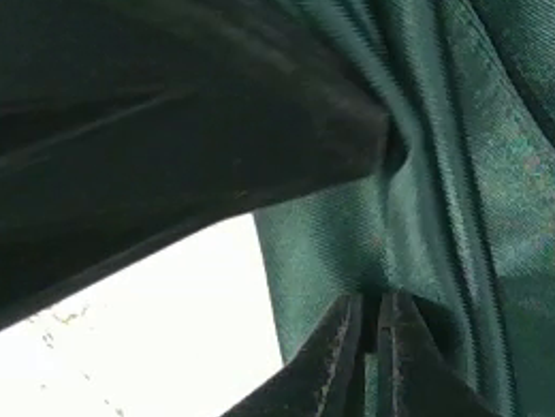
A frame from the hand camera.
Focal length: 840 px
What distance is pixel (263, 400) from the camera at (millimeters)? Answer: 97
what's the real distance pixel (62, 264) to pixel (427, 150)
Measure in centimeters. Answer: 5.7
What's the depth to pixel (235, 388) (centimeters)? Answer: 19.2
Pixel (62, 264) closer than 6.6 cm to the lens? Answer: no
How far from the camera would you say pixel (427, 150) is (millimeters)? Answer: 132
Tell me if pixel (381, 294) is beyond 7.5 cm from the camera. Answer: yes
